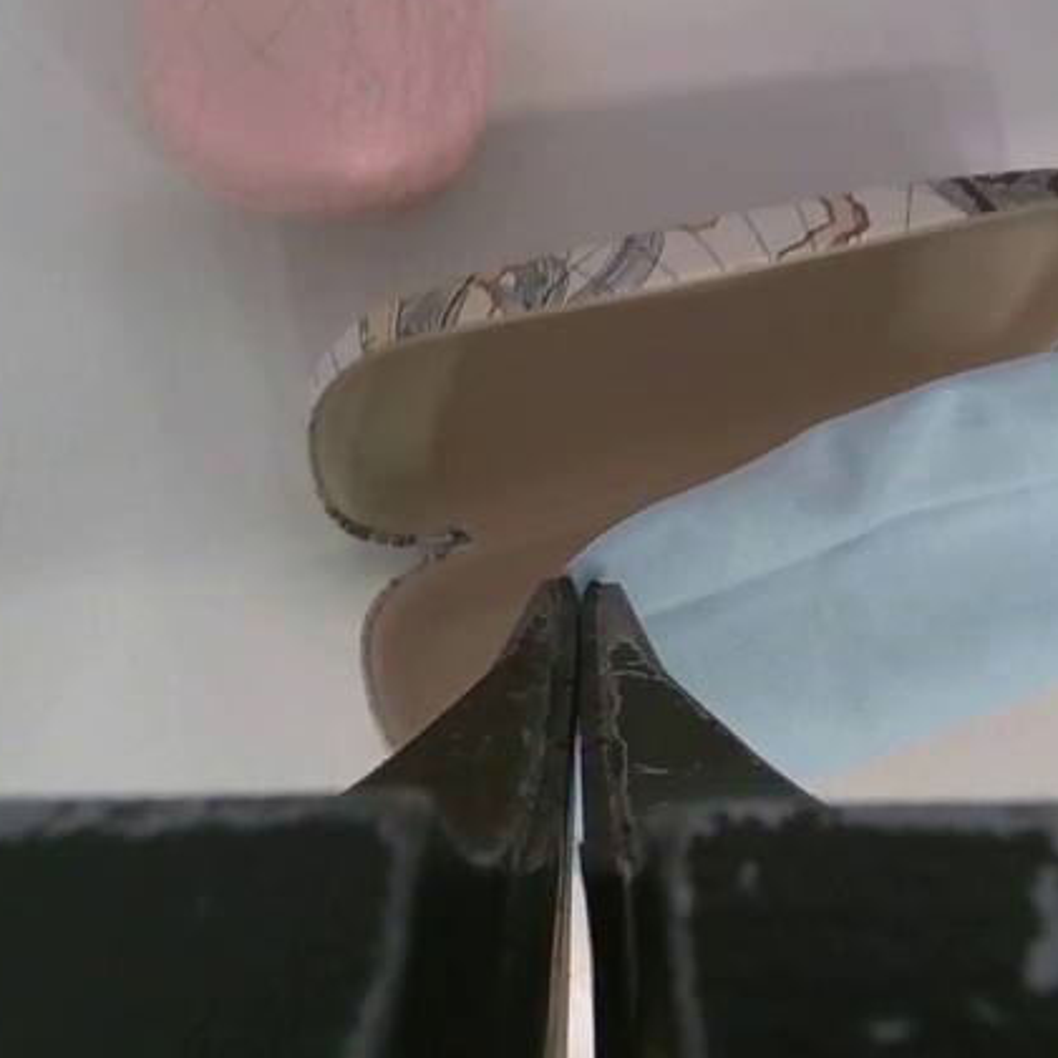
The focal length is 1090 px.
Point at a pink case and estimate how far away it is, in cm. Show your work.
Position in the image: (313, 21)
Endpoints: (142, 41), (492, 41)
Apparent size = 492 - 142 = 350 px
Physical size ≈ 5.9 cm
Depth = focal length · physical size / apparent size = 1090 · 5.9 / 350 = 18.4 cm
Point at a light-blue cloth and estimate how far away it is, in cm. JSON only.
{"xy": [955, 550], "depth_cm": 16.7}
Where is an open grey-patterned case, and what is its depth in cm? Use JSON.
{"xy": [653, 376], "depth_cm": 20.8}
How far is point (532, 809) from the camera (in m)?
0.08
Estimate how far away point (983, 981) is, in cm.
3.1
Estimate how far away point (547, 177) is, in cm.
22.5
